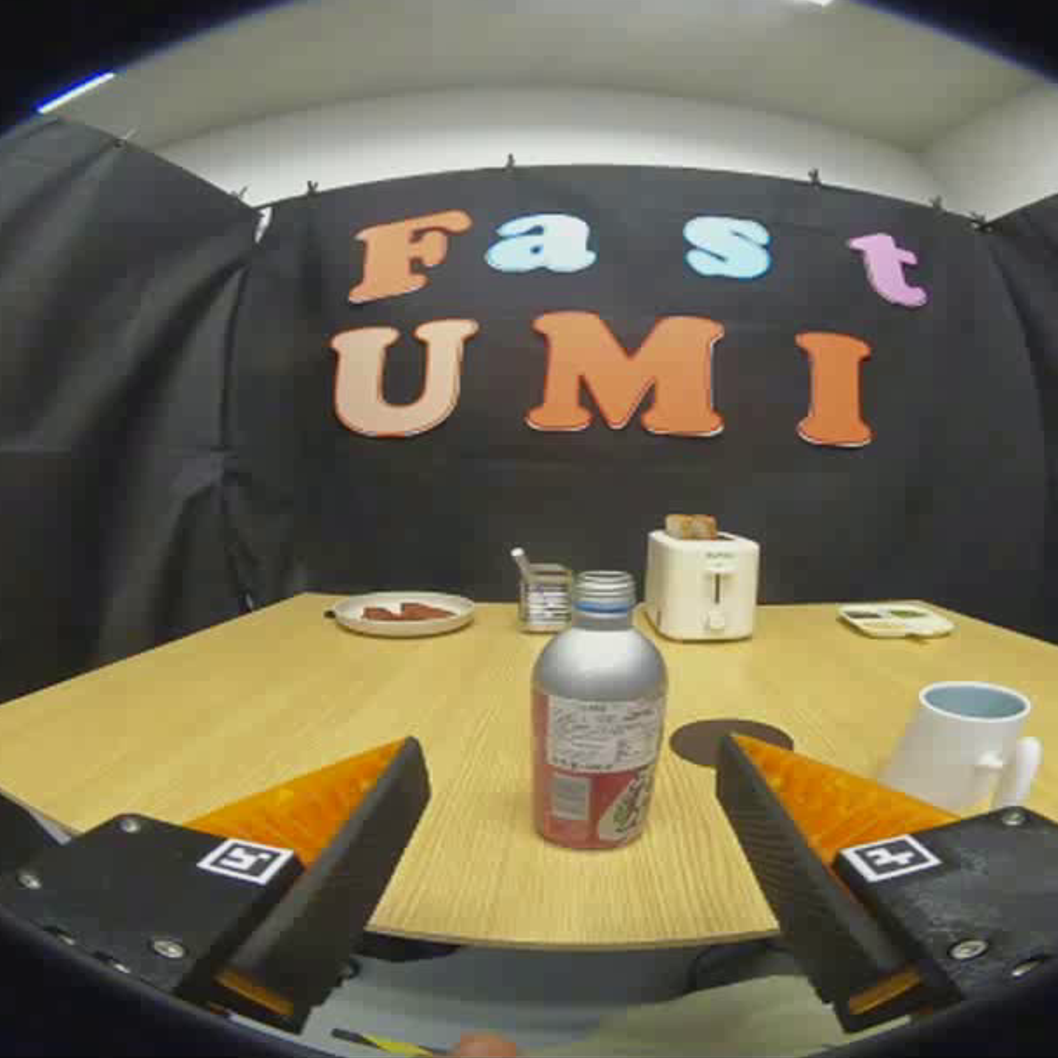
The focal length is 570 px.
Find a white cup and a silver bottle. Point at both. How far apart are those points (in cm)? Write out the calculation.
White cup: at (966, 747), depth: about 22.3 cm
Silver bottle: at (598, 714), depth: about 22.5 cm
Difference in the image plane: about 20.0 cm
Depth difference = 22.5 - 22.3 = 0.2 cm
Straight-line distance = sqrt(difference in the image plane^2 + depth difference^2) = sqrt(20.0^2 + 0.2^2) = 20.0 cm
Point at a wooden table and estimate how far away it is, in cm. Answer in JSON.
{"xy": [266, 711], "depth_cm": 42.3}
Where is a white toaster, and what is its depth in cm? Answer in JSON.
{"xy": [702, 582], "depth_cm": 64.9}
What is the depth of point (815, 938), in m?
0.064
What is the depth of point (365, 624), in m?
0.688
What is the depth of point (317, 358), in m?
0.932
